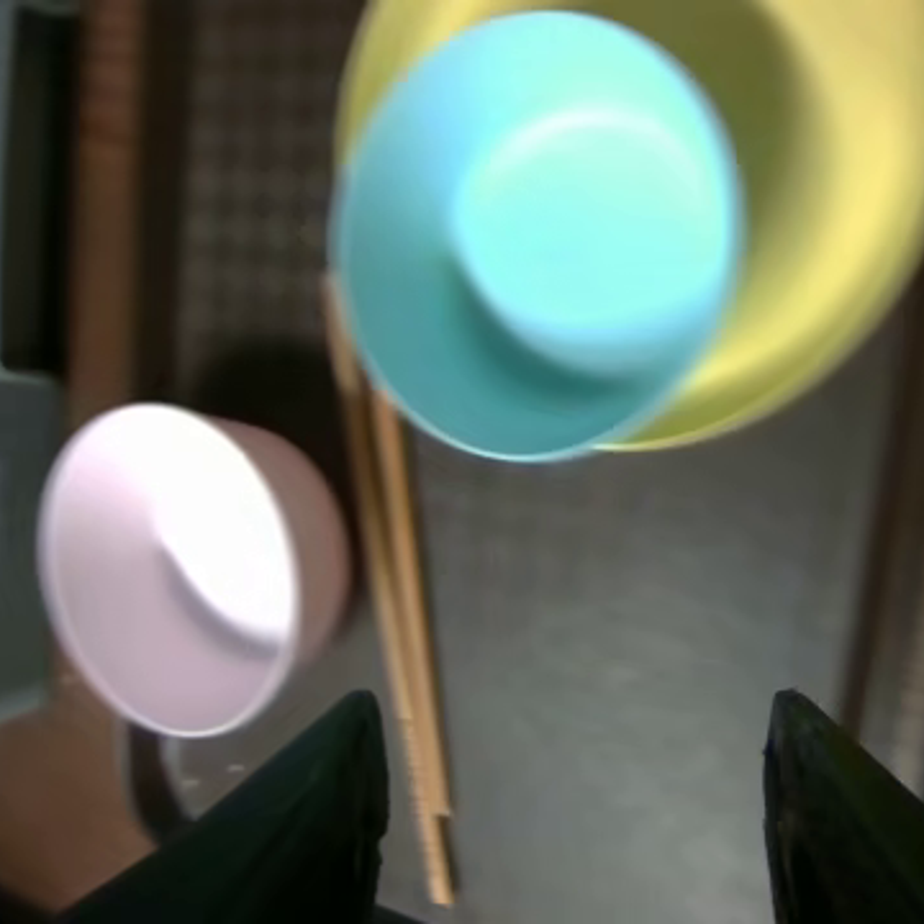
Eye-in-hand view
Let me know if the blue bowl @ 540,204 or the white bowl @ 193,550 is nearer to the fingertips. -> blue bowl
I want to know the distance between the gripper fingertips and the chopstick @ 422,727. Give it in mm. -> 238
